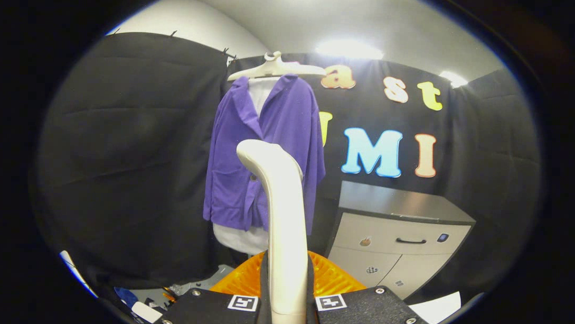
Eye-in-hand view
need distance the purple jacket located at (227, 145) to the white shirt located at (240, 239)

36.5 centimeters.

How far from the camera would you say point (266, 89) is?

52.5 centimeters.

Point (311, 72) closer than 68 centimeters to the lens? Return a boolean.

True

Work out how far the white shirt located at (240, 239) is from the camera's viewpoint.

52.3 centimeters.

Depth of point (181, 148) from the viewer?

97.4 centimeters.

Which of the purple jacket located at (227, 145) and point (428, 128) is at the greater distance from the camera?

Point (428, 128).

